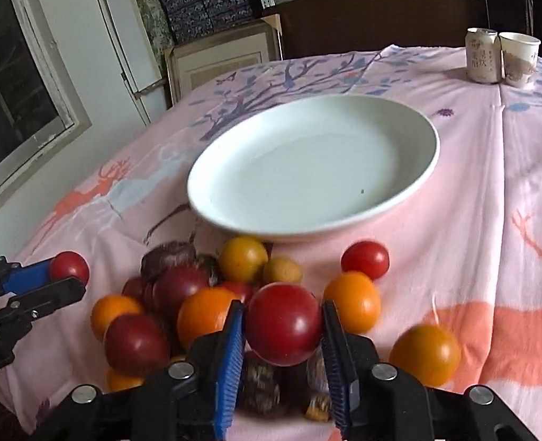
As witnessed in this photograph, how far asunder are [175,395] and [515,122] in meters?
0.443

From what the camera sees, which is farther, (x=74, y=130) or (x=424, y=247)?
(x=74, y=130)

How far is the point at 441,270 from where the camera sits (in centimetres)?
20.3

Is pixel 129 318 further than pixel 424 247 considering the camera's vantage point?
No

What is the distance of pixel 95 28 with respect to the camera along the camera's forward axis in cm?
118.8

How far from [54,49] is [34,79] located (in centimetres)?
16.6

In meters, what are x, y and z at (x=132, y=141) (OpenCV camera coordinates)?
(-0.274, -0.156, 0.592)

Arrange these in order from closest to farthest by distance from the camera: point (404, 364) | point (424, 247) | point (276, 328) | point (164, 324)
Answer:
point (276, 328) → point (404, 364) → point (164, 324) → point (424, 247)

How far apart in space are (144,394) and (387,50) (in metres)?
0.782

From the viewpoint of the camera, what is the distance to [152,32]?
1.462 m

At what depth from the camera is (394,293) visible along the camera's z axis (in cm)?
20.3

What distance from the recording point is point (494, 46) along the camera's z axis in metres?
0.377

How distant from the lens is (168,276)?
21.0 centimetres

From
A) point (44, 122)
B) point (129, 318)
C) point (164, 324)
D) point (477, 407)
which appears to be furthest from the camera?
point (44, 122)

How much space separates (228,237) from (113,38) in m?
1.529

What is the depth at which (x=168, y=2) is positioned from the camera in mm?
1431

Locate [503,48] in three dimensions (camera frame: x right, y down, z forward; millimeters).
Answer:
(372, -283, 374)

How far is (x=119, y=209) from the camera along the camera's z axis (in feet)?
1.353

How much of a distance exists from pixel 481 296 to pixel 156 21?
1876 millimetres

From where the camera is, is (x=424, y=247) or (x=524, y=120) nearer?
(x=424, y=247)

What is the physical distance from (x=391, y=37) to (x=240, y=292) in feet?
4.132

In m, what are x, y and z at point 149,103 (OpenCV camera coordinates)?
(-0.646, -0.621, 1.567)

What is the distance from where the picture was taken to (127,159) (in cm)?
53.5
